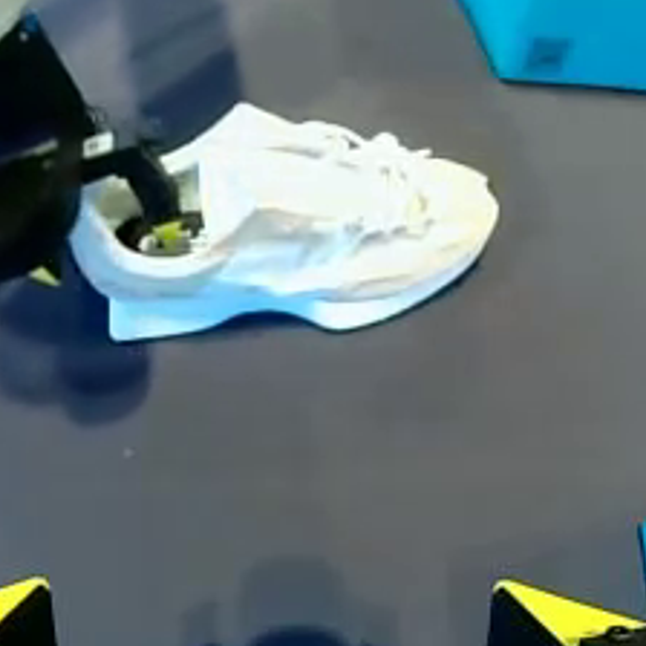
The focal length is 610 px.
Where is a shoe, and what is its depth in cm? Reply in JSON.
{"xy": [333, 226], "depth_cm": 33.9}
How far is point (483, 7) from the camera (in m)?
0.49
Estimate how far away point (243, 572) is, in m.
0.36
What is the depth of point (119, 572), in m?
0.36
